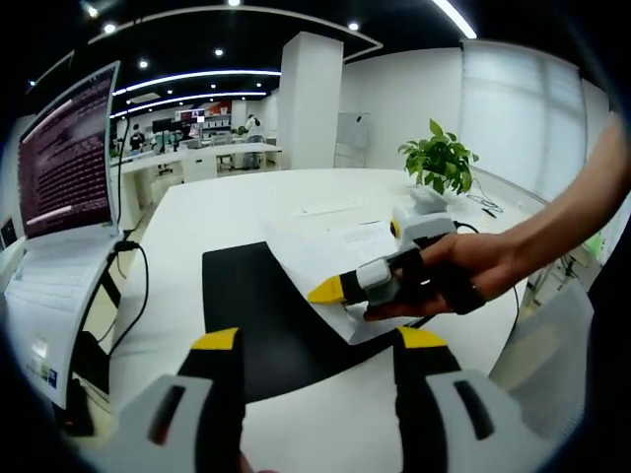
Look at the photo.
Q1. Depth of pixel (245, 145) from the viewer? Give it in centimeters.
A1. 267

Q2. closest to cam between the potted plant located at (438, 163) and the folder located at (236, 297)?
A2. folder

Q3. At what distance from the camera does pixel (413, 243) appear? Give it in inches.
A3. 8

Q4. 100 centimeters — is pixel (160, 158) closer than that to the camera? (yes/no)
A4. no

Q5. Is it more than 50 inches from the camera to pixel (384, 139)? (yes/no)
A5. yes

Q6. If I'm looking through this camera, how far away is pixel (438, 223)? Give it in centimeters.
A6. 20

